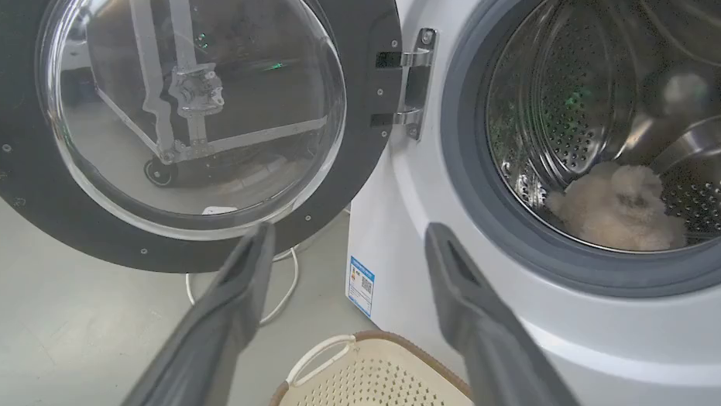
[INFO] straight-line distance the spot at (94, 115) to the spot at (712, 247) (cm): 54.6
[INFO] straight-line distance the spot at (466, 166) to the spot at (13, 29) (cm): 48.1
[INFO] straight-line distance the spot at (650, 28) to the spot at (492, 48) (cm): 35.6
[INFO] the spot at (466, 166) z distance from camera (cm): 49.2
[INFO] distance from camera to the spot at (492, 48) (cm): 43.4
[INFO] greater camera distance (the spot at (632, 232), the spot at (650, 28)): spot at (650, 28)
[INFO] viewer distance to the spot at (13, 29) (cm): 29.6
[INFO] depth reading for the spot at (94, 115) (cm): 32.6
